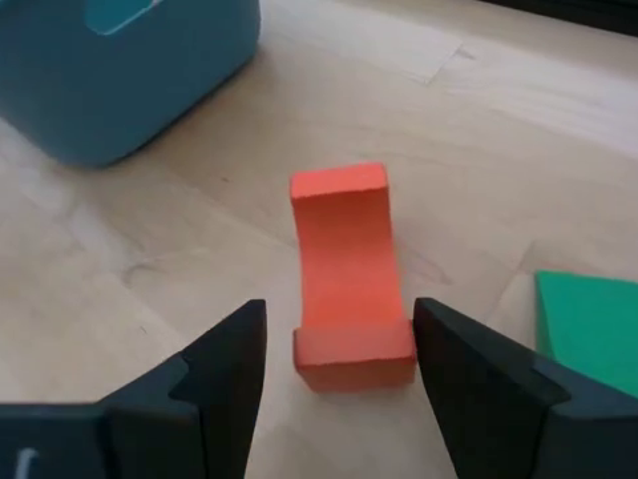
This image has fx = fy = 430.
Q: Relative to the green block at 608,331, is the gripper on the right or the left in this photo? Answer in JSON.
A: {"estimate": "left"}
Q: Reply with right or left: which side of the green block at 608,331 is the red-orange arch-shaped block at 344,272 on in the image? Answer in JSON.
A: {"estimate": "left"}
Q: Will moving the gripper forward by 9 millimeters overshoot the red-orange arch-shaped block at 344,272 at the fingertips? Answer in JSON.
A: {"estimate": false}
